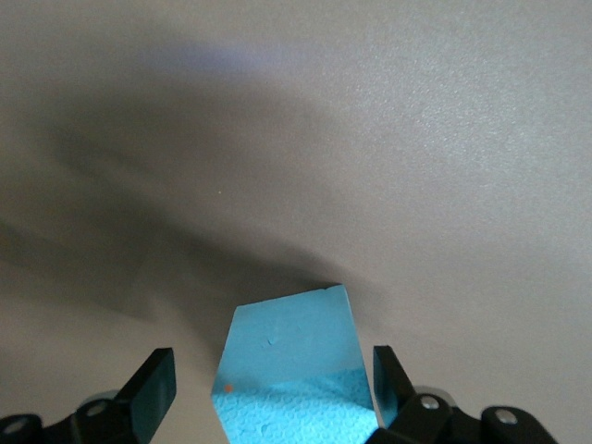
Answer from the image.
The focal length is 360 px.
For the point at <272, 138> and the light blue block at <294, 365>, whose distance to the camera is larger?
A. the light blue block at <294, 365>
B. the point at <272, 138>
B
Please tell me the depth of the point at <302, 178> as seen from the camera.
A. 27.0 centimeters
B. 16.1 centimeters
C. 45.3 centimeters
B
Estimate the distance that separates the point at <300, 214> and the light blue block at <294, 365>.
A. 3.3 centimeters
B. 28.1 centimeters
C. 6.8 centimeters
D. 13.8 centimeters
C
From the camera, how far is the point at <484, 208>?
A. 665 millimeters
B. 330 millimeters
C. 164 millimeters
C
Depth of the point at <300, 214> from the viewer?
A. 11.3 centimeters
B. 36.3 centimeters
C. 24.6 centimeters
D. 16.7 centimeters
D
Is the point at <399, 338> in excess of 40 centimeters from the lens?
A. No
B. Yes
A
